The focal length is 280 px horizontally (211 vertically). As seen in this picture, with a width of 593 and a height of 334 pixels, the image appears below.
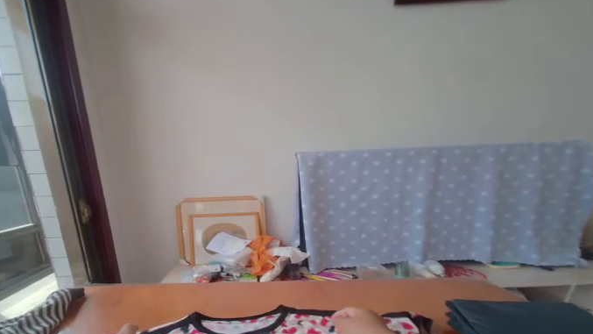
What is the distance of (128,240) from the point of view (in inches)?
59.22

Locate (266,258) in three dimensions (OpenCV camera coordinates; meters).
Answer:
(-0.129, 0.557, 1.211)

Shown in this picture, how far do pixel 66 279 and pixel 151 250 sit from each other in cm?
53.2

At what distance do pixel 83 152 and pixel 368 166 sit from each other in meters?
1.28

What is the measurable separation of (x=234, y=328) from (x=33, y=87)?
4.461 ft

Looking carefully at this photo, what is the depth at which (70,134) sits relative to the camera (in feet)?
3.52

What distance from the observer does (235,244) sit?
1.34 m

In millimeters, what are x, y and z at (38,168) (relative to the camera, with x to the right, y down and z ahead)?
(-1153, -12, 1086)

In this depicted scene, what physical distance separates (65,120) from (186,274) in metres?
1.07

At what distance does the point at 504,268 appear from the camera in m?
1.50

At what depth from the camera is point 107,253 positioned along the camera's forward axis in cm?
115.7

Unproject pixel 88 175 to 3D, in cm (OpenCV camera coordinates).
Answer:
(-93.6, 3.6, 113.0)

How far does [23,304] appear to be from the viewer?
67.06 inches

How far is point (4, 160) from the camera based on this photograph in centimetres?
175.0

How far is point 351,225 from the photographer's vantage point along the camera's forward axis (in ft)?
4.52

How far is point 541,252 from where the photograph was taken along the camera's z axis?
1.56 meters

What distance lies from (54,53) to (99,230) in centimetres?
97.0

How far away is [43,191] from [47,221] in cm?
20.4
